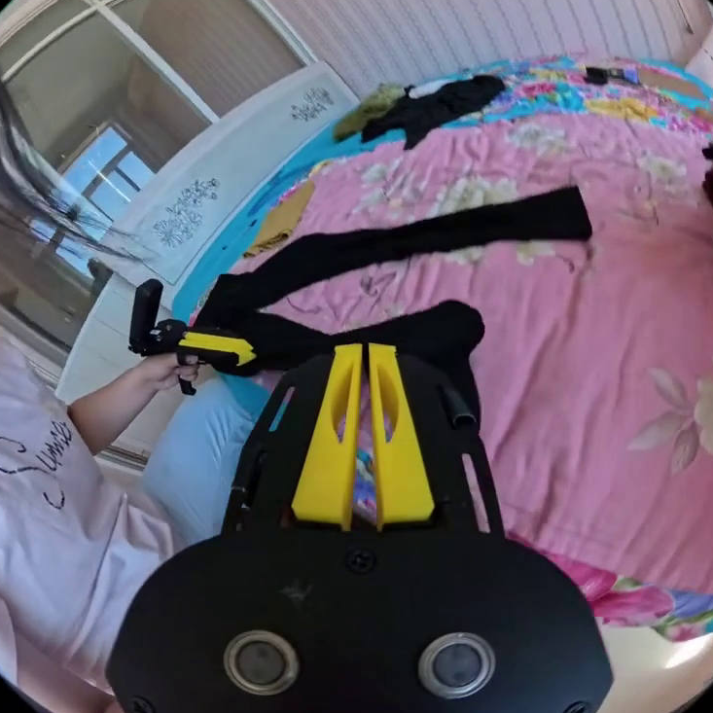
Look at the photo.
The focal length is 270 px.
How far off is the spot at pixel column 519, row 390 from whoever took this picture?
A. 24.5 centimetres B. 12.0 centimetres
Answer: A
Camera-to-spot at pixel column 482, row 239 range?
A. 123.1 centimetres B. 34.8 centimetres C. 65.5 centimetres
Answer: B
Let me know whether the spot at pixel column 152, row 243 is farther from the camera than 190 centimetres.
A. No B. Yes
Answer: A
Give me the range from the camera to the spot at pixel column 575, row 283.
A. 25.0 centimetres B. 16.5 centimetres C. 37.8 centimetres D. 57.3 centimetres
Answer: A
